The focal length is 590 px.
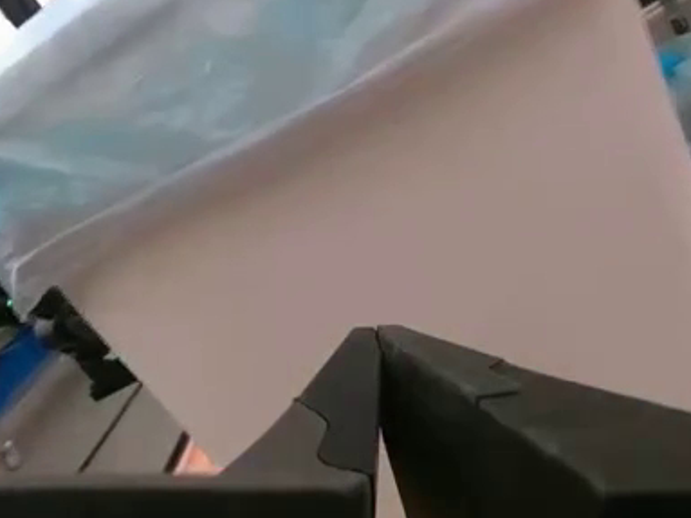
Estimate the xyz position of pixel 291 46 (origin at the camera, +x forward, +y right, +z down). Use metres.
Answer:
(0.142, -0.013, -0.052)

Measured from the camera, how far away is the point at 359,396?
77 mm

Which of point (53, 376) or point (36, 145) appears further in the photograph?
point (53, 376)

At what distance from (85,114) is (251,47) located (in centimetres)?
4.7

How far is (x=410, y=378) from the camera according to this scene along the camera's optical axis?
0.274 ft

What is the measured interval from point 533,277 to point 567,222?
0.017 m

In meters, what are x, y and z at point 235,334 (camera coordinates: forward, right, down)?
(0.172, -0.033, 0.022)

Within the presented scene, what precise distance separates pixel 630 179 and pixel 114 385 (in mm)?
879

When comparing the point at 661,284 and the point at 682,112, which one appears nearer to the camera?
the point at 661,284

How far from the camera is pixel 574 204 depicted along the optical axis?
15.9cm

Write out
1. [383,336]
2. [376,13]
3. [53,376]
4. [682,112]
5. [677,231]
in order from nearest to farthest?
1. [383,336]
2. [376,13]
3. [677,231]
4. [682,112]
5. [53,376]

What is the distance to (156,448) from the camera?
8.307ft

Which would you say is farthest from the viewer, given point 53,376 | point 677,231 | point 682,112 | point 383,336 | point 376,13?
point 53,376

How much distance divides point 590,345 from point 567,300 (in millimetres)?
17

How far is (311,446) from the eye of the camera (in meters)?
0.064

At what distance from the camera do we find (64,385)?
426.4 cm

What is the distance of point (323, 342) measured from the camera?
17.4 cm

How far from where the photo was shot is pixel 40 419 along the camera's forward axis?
12.566ft

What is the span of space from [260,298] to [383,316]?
0.118 feet

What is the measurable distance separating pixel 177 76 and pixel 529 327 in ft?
0.384

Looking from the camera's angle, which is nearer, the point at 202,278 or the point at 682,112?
the point at 202,278

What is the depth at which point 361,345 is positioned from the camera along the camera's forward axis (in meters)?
0.095

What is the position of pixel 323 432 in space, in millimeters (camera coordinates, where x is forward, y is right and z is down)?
(67, -3, 20)
